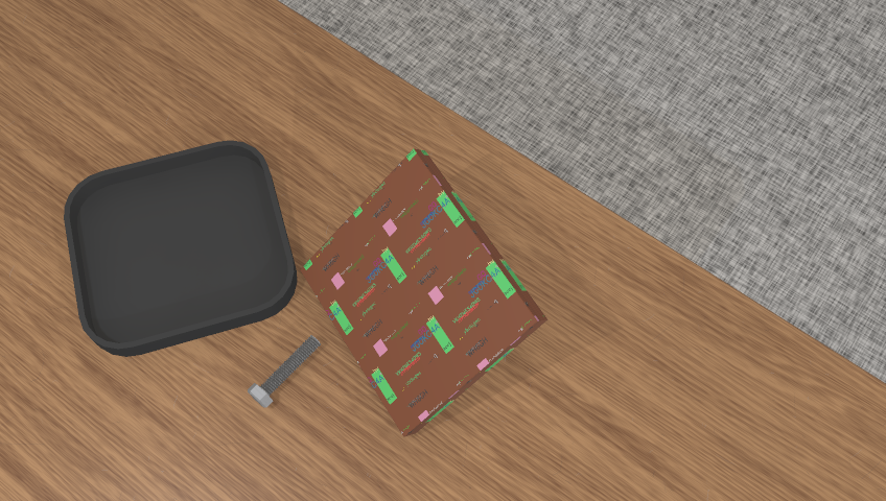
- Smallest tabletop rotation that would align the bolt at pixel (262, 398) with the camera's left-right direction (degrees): 48 deg
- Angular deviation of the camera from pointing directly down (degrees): 24 deg
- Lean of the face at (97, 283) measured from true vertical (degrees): 90 deg
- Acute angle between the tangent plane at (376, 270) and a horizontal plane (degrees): 40 deg
